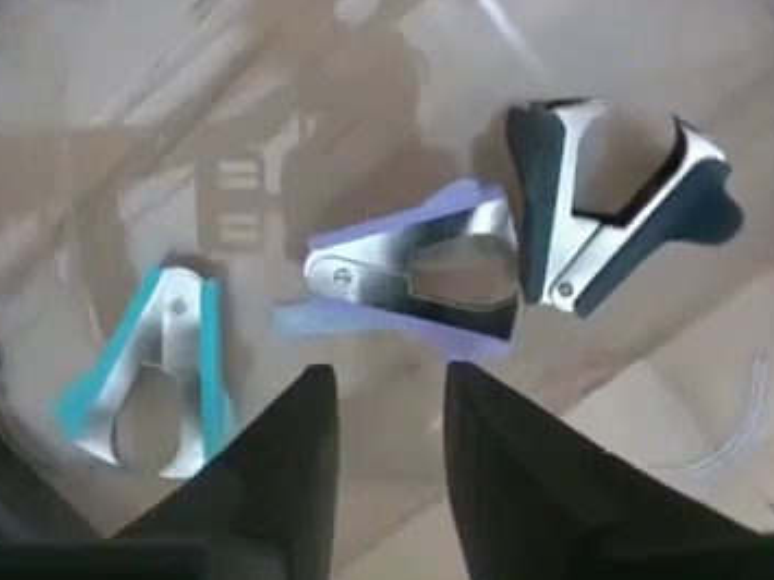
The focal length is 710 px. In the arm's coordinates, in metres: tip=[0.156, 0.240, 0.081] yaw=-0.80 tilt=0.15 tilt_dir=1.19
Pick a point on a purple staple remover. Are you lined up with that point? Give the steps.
Purple staple remover: pixel (365, 299)
Where the gripper would land: (386, 276)
Gap right in the picture ≈ -0.006 m
Gap up in the picture ≈ -0.006 m
Picture right, in the arm's axes = (cos(yaw), sin(yaw)) = (cos(-0.80), sin(-0.80)) = (0.697, -0.717)
Picture up, in the arm's axes = (-sin(yaw), cos(yaw)) = (0.717, 0.697)
Move = gap right × picture right + gap up × picture up = -0.006 × (0.697, -0.717) + (-0.006) × (0.717, 0.697) = (-0.008, 0.000) m
Goal = tip + move = (0.156, 0.240) + (-0.008, 0.000) = (0.148, 0.240) m
Distance to move = √((-0.008)² + 0.000²) = 0.008 m
Lined up (within 0.02 m)? 0.008 < 0.02, so yes
